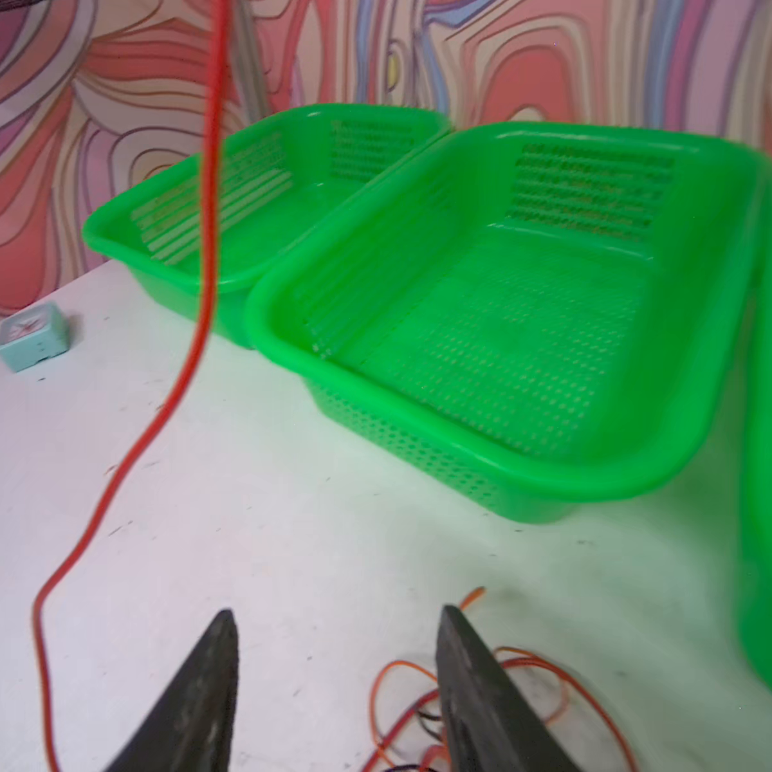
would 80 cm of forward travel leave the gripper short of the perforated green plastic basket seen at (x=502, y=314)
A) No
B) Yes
A) No
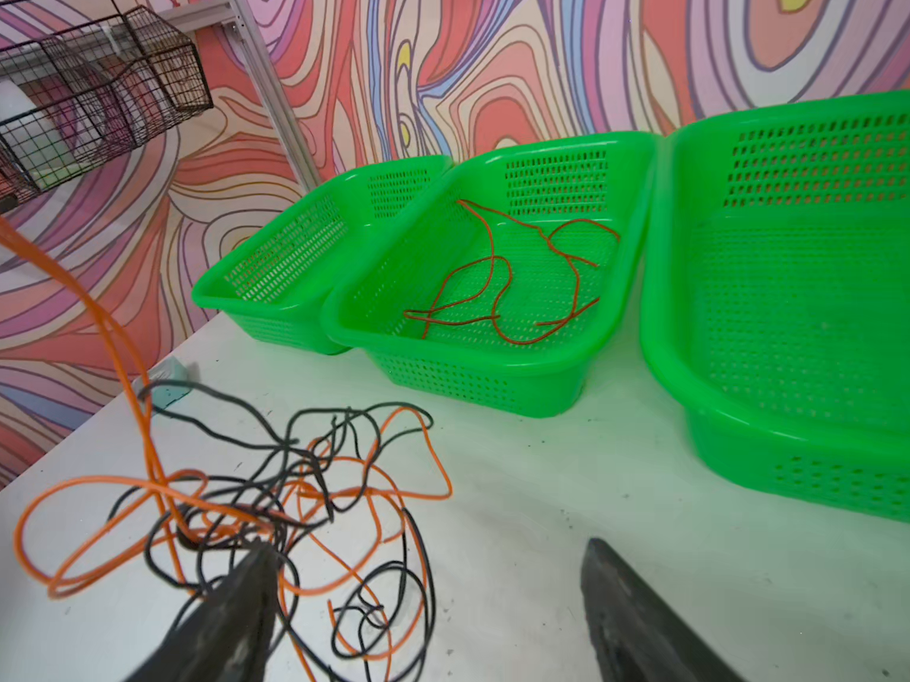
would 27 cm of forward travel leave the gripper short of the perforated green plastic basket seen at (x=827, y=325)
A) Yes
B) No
B) No
